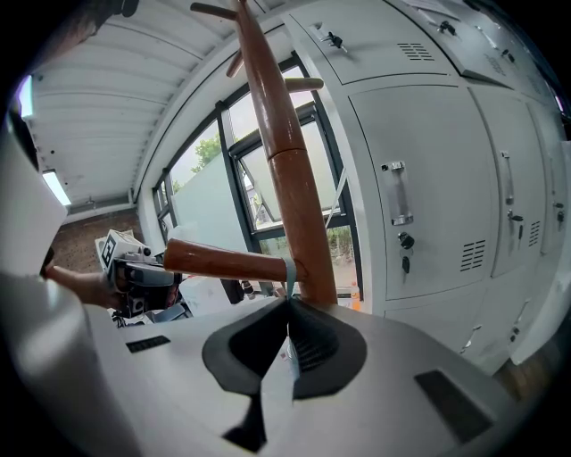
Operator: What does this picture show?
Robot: A gripper holds a thin pale strip by a brown wooden stand with pegs, with grey metal lockers on the right and windows behind.
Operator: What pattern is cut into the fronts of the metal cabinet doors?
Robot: The doors have groups of short horizontal vent slots.
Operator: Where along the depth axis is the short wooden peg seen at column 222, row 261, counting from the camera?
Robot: About 8.4 centimetres
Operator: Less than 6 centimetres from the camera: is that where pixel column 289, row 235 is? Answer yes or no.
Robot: No
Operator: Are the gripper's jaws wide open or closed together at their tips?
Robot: The jaws are closed together at their tips, around a thin pale strip.
